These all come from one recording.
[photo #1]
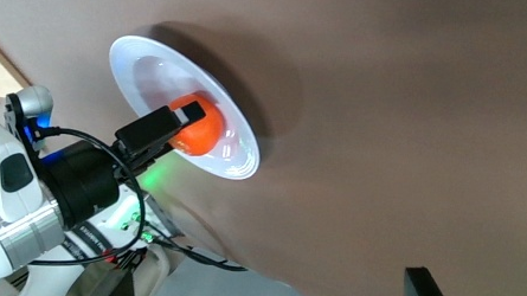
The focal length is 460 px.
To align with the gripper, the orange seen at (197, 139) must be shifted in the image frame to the right.
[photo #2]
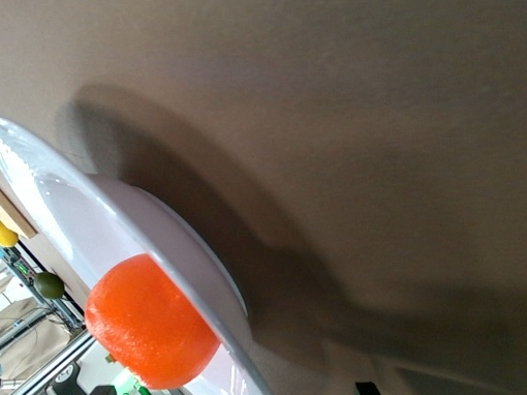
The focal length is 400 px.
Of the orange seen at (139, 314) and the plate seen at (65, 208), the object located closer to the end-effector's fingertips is the orange.
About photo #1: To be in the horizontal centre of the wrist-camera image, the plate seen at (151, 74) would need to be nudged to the right.
